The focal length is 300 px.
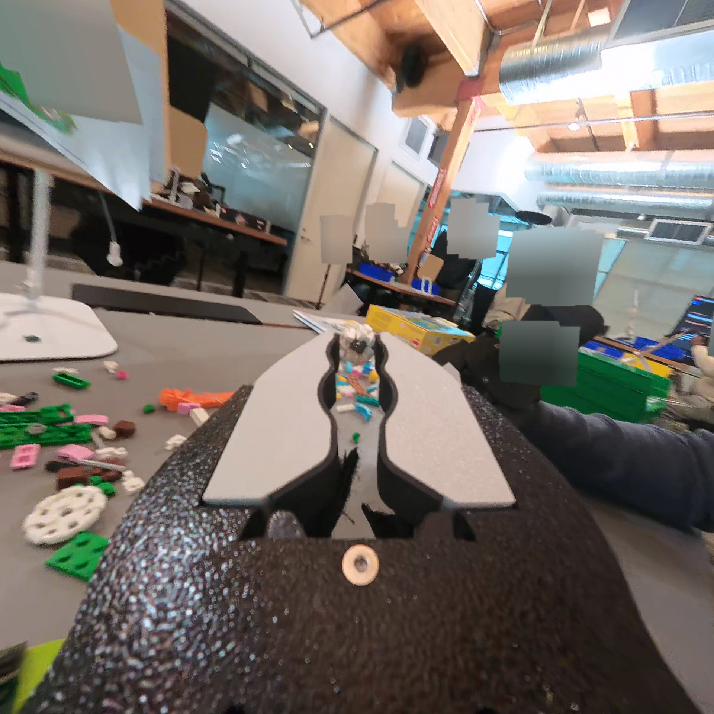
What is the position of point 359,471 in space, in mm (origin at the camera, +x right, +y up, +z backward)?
(2, -96, -250)

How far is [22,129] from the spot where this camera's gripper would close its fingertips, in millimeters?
317

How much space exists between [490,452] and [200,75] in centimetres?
174.5

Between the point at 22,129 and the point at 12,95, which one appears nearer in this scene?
the point at 12,95

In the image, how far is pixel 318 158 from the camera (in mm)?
3906

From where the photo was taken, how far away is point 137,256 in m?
1.42

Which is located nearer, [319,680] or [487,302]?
[319,680]

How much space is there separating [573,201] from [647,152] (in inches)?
46.33

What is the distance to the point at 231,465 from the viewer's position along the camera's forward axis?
70mm

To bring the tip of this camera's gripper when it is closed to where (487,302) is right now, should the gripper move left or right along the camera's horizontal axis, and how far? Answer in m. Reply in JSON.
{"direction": "right", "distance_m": 1.009}

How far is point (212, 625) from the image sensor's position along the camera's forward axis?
1.69 inches

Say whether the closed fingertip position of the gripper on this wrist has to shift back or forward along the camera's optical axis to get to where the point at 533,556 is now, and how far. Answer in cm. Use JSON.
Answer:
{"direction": "back", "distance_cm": 9.0}

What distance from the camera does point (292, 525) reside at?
5.8 cm

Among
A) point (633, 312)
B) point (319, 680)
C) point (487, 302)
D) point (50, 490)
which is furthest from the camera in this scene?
point (633, 312)

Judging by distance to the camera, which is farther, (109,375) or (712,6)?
(712,6)

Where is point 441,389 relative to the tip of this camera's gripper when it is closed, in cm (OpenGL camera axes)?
(2.7, -1.9, 5.0)

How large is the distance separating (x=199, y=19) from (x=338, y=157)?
1839 mm

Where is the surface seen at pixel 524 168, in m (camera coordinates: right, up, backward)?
(2.561, 2.885, -4.580)

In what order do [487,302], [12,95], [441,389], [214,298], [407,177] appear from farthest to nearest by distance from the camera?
1. [407,177]
2. [487,302]
3. [214,298]
4. [12,95]
5. [441,389]

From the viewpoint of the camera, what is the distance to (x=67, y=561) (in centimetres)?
13.0

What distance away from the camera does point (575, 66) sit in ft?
7.28

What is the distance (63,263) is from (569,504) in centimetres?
388.0

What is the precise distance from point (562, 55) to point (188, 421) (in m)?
3.48

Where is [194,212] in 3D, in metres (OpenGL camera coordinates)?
(-0.779, 0.690, -1.434)

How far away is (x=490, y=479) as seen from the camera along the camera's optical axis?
6.8 cm

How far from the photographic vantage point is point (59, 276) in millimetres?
447

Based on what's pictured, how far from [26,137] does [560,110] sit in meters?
5.70
